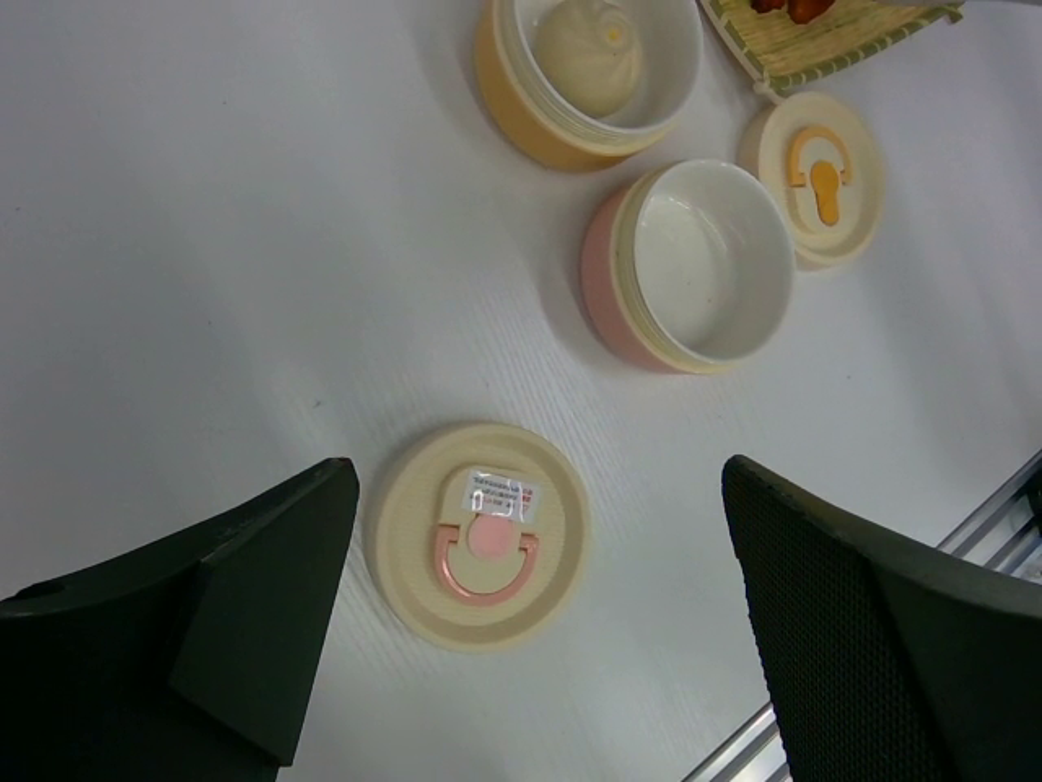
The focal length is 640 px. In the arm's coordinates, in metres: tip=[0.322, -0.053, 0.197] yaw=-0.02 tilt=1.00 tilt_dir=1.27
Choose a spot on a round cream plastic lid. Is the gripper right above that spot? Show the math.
Round cream plastic lid: at (479, 520)
Spot straight below the gripper: (397, 456)
Error right in the image ≈ 0.040 m
Error up in the image ≈ -0.032 m
Image right, in the arm's axes = (cos(yaw), sin(yaw)) = (cos(-0.02), sin(-0.02)) = (1.000, -0.020)
Image up, in the arm's axes = (-sin(yaw), cos(yaw)) = (0.020, 1.000)
Move = error right × image right + error up × image up = 0.040 × (1.000, -0.020) + (-0.032) × (0.020, 1.000) = (0.039, -0.033) m
New position = tip + move = (0.322, -0.053) + (0.039, -0.033) = (0.361, -0.086) m
Length of the move = √(0.039² + (-0.033)²) = 0.051 m
Lined up (within 0.02 m)? 0.051 ≥ 0.02, so no
